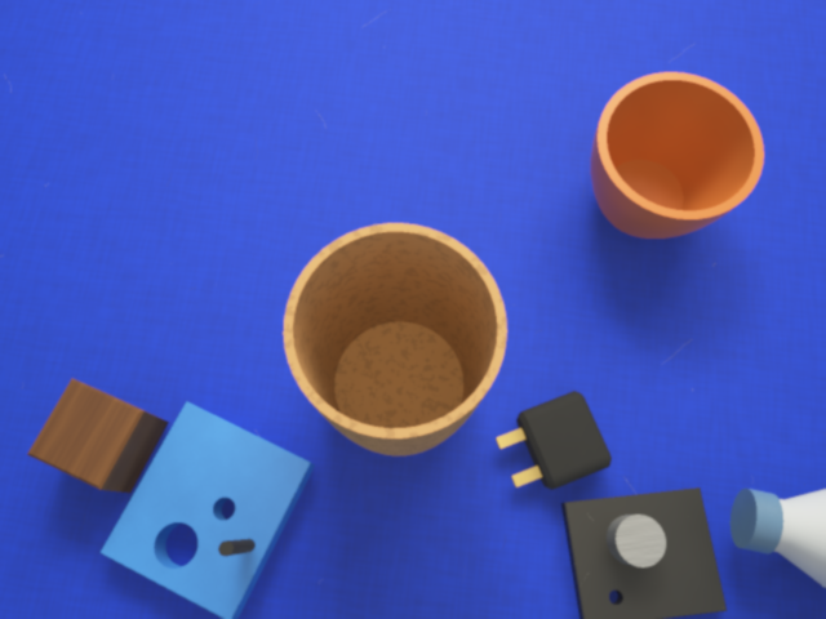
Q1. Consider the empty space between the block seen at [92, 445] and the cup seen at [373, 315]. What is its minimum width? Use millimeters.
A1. 89

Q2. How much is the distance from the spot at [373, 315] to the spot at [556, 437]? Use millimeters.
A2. 121

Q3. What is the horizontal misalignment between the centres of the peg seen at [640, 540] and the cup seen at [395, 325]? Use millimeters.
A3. 151

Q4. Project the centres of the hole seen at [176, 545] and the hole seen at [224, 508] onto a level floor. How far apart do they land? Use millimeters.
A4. 30

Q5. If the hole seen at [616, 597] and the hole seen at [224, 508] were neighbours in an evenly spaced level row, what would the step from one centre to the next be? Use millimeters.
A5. 210

